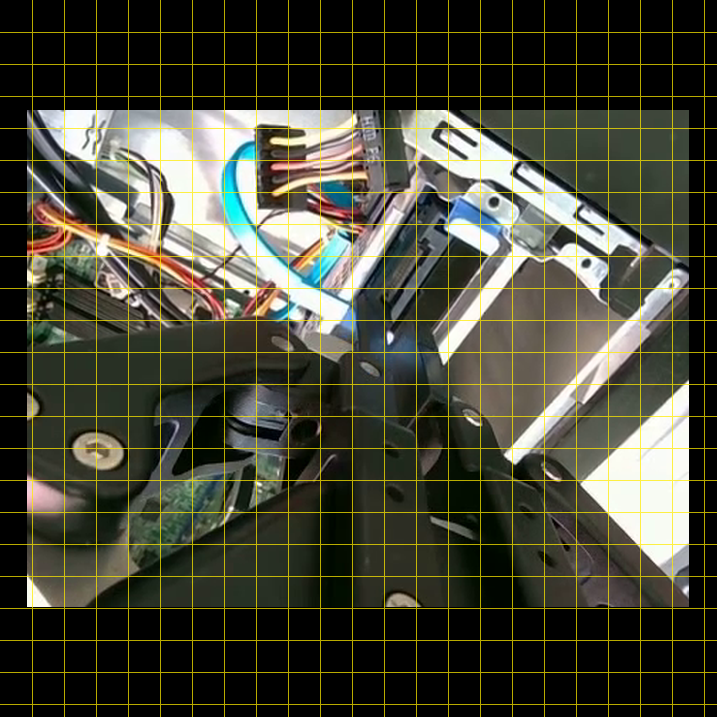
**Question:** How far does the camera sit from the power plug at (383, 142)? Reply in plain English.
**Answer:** Estimated at 13.7 cm.

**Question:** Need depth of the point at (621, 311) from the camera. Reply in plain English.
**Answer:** Somewhere near 17.3 cm.

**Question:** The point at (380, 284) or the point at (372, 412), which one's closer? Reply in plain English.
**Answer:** The point at (372, 412), it seems.

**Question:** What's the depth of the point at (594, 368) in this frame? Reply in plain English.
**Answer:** Approximately 18.4 cm.

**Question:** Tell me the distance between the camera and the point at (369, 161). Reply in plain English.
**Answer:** It's roughly 13.8 cm from the lens.

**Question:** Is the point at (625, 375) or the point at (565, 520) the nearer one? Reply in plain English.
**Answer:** The point at (565, 520) is closer.

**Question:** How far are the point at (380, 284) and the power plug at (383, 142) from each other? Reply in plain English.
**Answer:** Estimated: 6.0 cm.

